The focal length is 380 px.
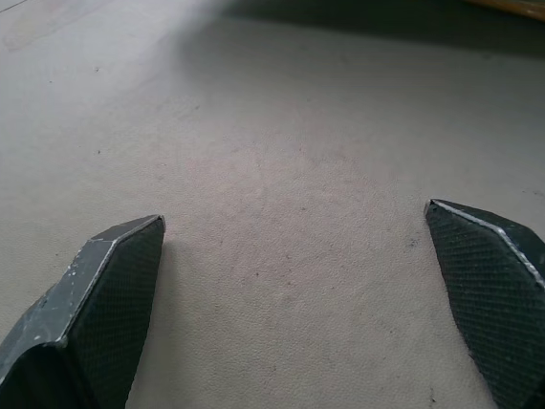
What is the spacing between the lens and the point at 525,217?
0.103 meters

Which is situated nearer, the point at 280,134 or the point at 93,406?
the point at 93,406

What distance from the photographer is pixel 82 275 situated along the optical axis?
66 mm

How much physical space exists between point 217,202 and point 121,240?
43 millimetres

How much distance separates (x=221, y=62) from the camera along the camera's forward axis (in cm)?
16.4

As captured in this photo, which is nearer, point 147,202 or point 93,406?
point 93,406

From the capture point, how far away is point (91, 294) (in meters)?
0.063

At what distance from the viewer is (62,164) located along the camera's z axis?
0.132 m

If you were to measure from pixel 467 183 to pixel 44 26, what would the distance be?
23.6 cm

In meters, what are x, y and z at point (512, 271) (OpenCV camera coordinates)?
(0.043, 0.012, 0.069)

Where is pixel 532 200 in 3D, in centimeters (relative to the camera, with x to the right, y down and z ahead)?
(7.2, -0.1, 10.5)

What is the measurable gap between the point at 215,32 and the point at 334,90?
77 mm

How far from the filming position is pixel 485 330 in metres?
0.076

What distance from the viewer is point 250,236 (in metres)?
0.107

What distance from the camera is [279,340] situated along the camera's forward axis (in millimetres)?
89

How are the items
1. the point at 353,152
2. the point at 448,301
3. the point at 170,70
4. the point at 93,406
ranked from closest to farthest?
1. the point at 93,406
2. the point at 448,301
3. the point at 353,152
4. the point at 170,70

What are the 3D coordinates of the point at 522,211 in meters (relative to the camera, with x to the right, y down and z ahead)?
(0.068, 0.002, 0.104)

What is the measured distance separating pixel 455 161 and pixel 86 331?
0.354 ft

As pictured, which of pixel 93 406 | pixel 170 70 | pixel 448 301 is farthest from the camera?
pixel 170 70

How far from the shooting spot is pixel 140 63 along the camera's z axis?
0.172 meters

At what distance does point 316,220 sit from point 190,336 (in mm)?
46
